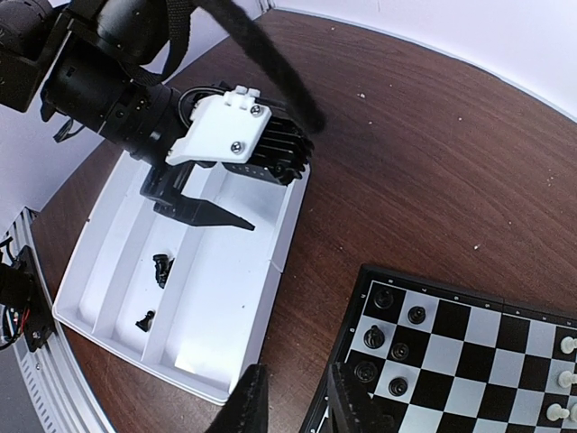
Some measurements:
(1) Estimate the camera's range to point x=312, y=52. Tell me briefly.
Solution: Looking through the camera, point x=312, y=52 is about 18.7 in away.
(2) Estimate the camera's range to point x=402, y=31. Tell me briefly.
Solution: Looking through the camera, point x=402, y=31 is about 18.4 in away.
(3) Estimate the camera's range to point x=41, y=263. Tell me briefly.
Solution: Looking through the camera, point x=41, y=263 is about 15.1 in away.
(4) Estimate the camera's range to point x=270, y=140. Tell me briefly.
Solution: Looking through the camera, point x=270, y=140 is about 6.4 in away.
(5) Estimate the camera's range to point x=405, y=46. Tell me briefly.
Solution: Looking through the camera, point x=405, y=46 is about 17.5 in away.
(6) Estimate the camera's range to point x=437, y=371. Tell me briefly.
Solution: Looking through the camera, point x=437, y=371 is about 8.4 in away.
